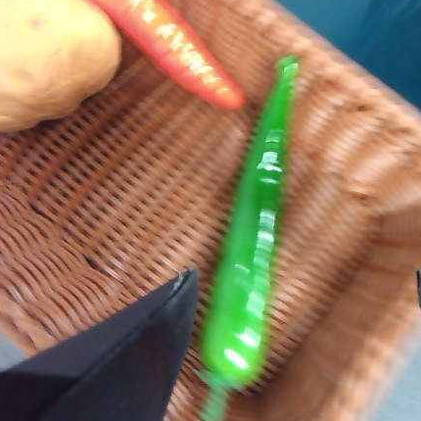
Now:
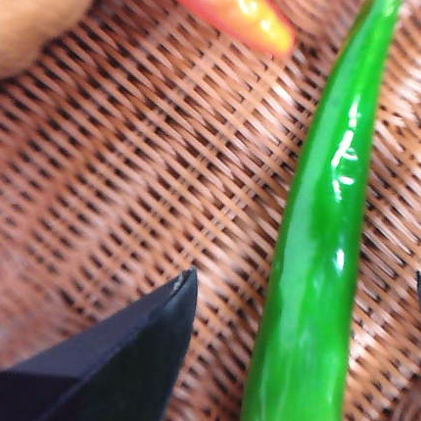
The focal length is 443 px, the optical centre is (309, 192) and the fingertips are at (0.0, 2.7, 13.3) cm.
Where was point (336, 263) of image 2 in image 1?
[266, 233]
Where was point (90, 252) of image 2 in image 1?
[107, 231]
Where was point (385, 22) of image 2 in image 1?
[287, 90]
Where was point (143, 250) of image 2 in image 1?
[142, 230]
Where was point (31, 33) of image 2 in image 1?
[80, 92]
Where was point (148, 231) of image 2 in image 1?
[146, 218]
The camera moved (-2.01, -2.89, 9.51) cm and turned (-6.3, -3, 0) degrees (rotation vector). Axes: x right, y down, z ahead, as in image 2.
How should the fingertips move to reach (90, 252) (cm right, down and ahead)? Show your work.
In image 1: (107, 231)
Lens distortion: small
With the camera's turn undone = (107, 231) rotated by (6.3, 3, 0) degrees = (135, 182)
Disparity in y = 182 - 252 = -70 px
Pixels from centre = 182 - 192 = -10 px
Depth = (focal length * move down - pixels from centre * move ahead) / disparity = (443 * (-2.89) - (-10) * 9.51) / (-70) = (-1280.27 - (-95.1)) / (-70) = -1185.17 / (-70) = 16.9 cm
Right of the camera = (x - centre x) * depth / focal length = (90 - 309) * 16.9 / 443 = -8.4 cm
Down from the camera = (y - centre y) * depth / focal length = (252 - 192) * 16.9 / 443 = 2.3 cm
Offset = (right, down, depth) - fingertips = (-8.4, 2.3, 16.9) - (0.0, 2.7, 13.3) = (-8.4, -0.4, 3.6) cm
Between the fingers? no
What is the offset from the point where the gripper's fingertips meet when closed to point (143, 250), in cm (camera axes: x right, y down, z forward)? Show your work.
In image 1: (142, 230)
Lens distortion: small
With the camera's turn undone = (142, 230) rotated by (6.3, 3, 0) degrees = (169, 181)
Disparity in y = 181 - 250 = -69 px
Pixels from centre = 181 - 192 = -11 px
Depth = (focal length * move down - pixels from centre * move ahead) / disparity = (443 * (-2.89) - (-11) * 9.51) / (-69) = (-1280.27 - (-104.61)) / (-69) = -1175.66 / (-69) = 17.0 cm
Right of the camera = (x - centre x) * depth / focal length = (143 - 309) * 17.0 / 443 = -6.4 cm
Down from the camera = (y - centre y) * depth / focal length = (250 - 192) * 17.0 / 443 = 2.2 cm
Offset = (right, down, depth) - fingertips = (-6.4, 2.2, 17.0) - (0.0, 2.7, 13.3) = (-6.4, -0.5, 3.7) cm
Between the fingers? no
